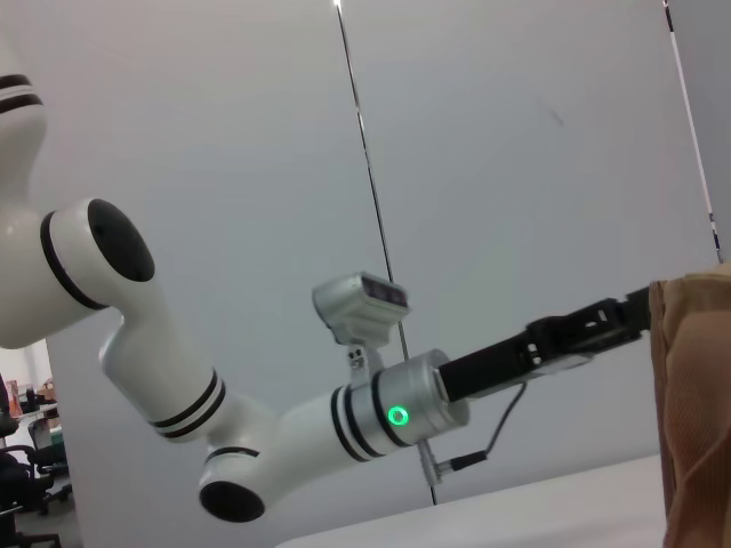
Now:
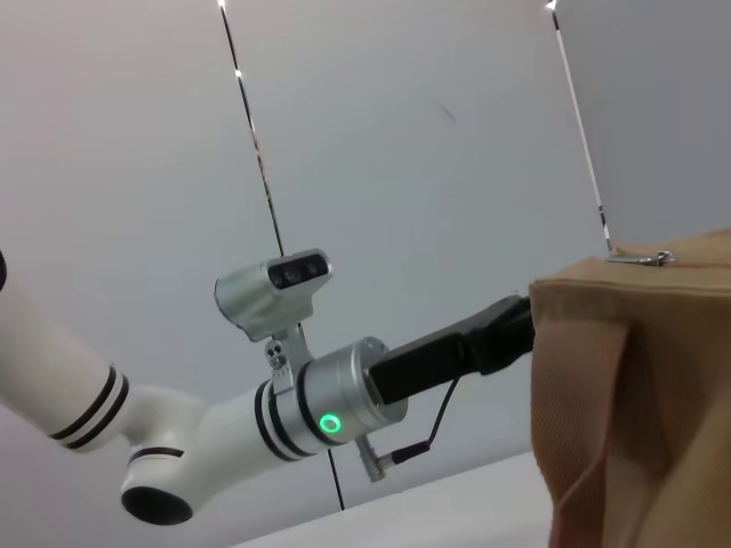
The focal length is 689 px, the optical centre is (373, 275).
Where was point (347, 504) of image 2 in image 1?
[438, 500]
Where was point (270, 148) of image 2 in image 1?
[378, 148]
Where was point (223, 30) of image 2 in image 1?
[339, 33]
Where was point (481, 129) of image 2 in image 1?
[588, 131]
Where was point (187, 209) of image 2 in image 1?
[298, 204]
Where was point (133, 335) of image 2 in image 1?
[244, 320]
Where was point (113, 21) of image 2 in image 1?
[237, 24]
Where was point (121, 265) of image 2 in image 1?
[236, 255]
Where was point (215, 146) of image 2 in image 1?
[326, 144]
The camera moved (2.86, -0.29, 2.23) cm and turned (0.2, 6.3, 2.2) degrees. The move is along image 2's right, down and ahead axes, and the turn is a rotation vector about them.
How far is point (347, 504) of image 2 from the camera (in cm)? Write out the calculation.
Match in image 1: (438, 500)
Lens distortion: small
With the camera's turn undone = (438, 500) rotated by (-0.2, -6.3, -2.2) degrees = (371, 500)
Shift in x = 371 - 347 = 24 px
Pixels from centre = 371 - 373 = -2 px
Depth = (focal length * move right - pixels from centre * move ahead) / shift = (689 * 2.86 - (-2) * 2.23) / 24 = (1970.54 - (-4.46)) / 24 = 1975 / 24 = 82.3 cm
